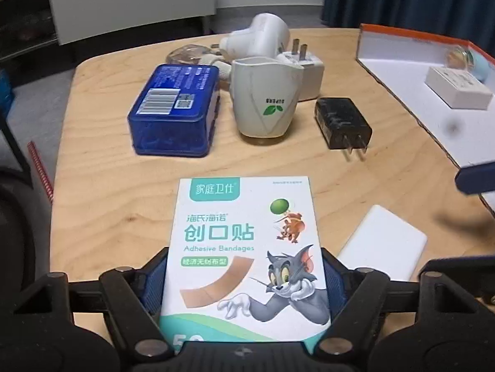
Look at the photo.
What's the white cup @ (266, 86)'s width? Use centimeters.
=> Just about 4.6 centimeters.
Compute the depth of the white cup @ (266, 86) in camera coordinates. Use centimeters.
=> About 19.7 centimeters.
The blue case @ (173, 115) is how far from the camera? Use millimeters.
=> The blue case @ (173, 115) sits about 197 millimeters away.
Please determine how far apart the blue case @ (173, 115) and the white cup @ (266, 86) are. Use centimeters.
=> Just about 6.3 centimeters.
